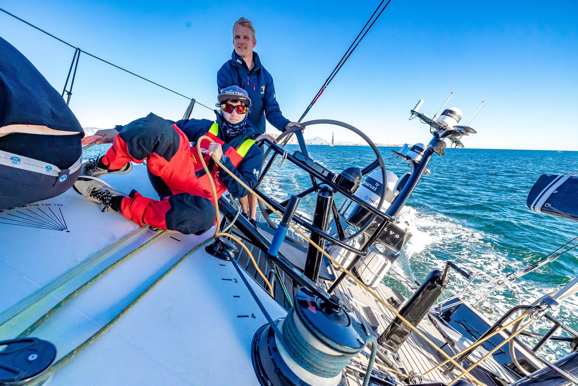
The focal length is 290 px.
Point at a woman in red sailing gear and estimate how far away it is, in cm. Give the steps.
Pixel: (178, 166)
Edge pixels: (84, 195), (257, 134)
Size in the image = sqrt((257 - 84)^2 + (195 - 134)^2) = 183 px
Actual size ≈ 99.6 cm
Distance = focal length * actual size / size in the image = 290 * 99.6 / 183 = 157.8 cm
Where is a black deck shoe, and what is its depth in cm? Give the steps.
Pixel: (101, 168)
Edge pixels: (80, 167), (131, 169)
Size in the image = sqrt((131 - 80)^2 + (169 - 167)^2) = 51 px
Actual size ≈ 29.3 cm
Distance = focal length * actual size / size in the image = 290 * 29.3 / 51 = 166.6 cm
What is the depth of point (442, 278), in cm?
182.8
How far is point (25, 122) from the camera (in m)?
1.048
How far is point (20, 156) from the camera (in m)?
1.083
